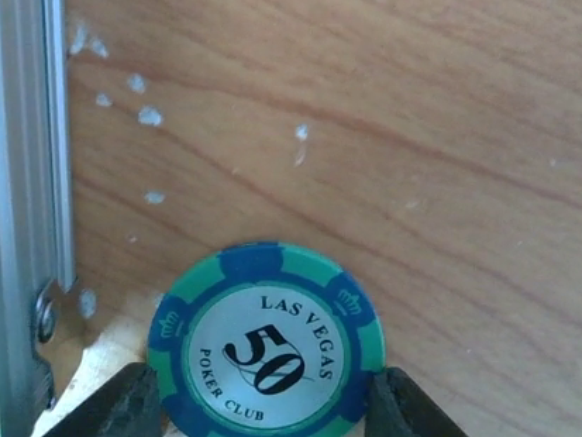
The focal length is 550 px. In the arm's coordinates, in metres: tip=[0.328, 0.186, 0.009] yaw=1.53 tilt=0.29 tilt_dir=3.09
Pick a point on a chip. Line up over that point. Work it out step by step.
Chip: pixel (267, 347)
Where the gripper would land: (270, 388)
Error right in the picture: about 0.000 m
Error up in the picture: about 0.008 m
Picture right, in the arm's axes = (cos(yaw), sin(yaw)) = (cos(1.53), sin(1.53)) = (0.041, 0.999)
Picture up, in the arm's axes = (-sin(yaw), cos(yaw)) = (-0.999, 0.041)
Move = error right * picture right + error up * picture up = 0.000 * (0.041, 0.999) + 0.008 * (-0.999, 0.041) = (-0.008, 0.000) m
Goal = tip + move = (0.328, 0.186) + (-0.008, 0.000) = (0.320, 0.186) m
Distance to move = sqrt((-0.008)^2 + 0.000^2) = 0.008 m
Lined up to begin with (within 0.02 m)? 0.008 < 0.02, so yes
